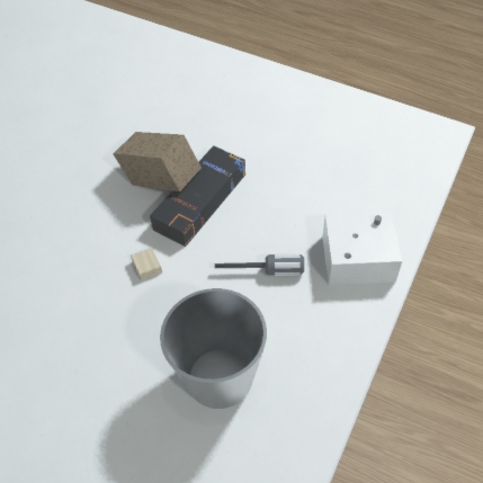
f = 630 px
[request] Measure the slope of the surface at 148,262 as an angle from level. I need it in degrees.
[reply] 1 deg
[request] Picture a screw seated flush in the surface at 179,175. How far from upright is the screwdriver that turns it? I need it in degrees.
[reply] 66 deg
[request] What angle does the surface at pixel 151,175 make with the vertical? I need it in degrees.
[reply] 0 deg
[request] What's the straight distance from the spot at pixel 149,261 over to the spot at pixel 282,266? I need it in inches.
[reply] 5.4 inches
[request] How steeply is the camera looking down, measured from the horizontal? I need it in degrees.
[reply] 54 deg
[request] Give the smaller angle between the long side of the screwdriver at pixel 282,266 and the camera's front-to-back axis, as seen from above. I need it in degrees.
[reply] 87 deg
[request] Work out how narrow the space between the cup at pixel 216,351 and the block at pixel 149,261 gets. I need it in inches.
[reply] 4.0 inches
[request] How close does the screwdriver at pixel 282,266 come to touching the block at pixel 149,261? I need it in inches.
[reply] 2.1 inches
